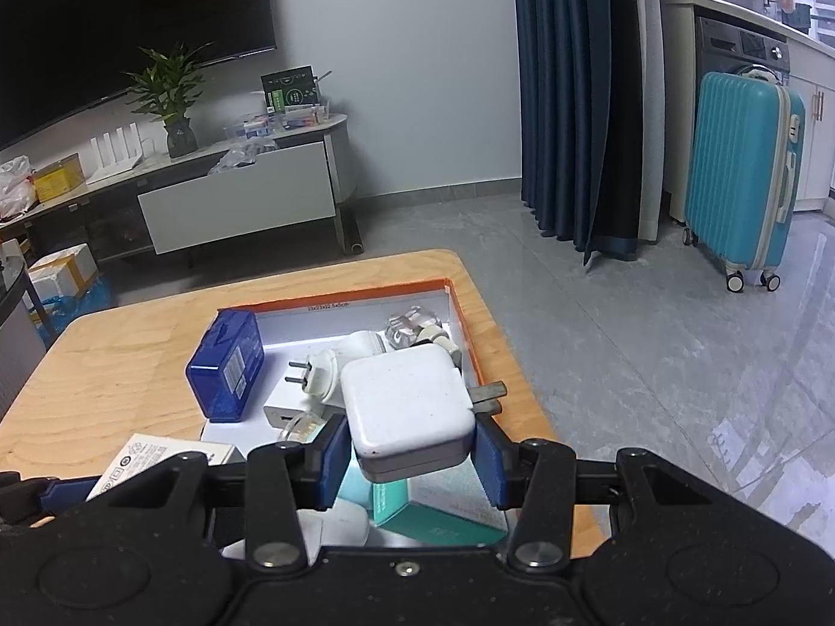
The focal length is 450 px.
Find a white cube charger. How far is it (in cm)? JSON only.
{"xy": [406, 401], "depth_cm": 13.4}
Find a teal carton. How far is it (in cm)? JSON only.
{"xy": [442, 507], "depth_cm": 18.5}
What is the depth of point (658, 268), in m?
1.210
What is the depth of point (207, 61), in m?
1.258
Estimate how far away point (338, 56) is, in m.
1.407
